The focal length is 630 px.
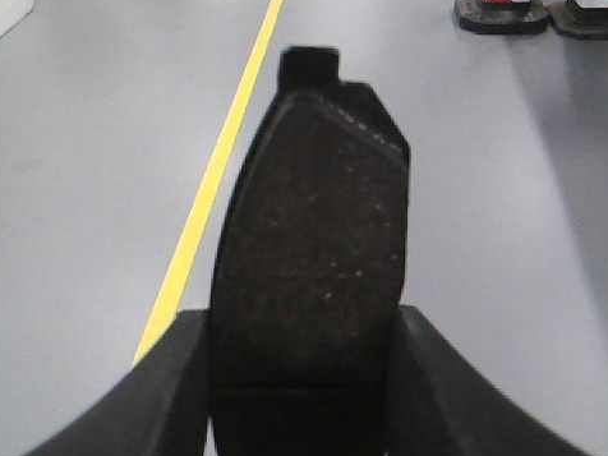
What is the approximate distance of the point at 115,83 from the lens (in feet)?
7.892

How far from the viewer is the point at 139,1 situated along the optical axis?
3091mm

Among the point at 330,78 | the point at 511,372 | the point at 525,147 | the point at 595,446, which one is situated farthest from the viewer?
the point at 525,147

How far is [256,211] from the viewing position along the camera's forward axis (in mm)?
117

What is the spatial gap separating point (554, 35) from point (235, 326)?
285.8 centimetres

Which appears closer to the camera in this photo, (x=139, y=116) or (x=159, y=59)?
(x=139, y=116)

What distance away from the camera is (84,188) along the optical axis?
187.4 centimetres

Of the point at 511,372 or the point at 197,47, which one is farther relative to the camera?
the point at 197,47

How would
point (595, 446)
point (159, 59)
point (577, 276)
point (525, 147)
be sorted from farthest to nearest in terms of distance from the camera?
point (159, 59)
point (525, 147)
point (577, 276)
point (595, 446)

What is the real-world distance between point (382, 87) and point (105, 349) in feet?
4.613

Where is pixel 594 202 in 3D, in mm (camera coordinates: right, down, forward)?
(811, -73, 1784)

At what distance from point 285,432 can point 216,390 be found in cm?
1.6

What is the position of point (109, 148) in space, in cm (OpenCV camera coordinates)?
(-63.4, -25.8, 204.3)

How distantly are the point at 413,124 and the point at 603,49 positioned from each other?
3.247ft

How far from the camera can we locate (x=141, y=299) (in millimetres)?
1519

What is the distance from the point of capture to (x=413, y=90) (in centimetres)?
230.6

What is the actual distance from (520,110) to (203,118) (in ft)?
3.589

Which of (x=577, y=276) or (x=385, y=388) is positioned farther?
(x=577, y=276)

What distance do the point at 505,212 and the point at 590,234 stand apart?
219 millimetres

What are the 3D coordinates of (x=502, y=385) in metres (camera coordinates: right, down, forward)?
(0.403, 0.319, 1.313)

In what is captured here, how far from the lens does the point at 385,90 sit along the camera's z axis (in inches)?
90.48

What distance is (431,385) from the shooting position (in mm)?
100

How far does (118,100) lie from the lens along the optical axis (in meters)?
2.295
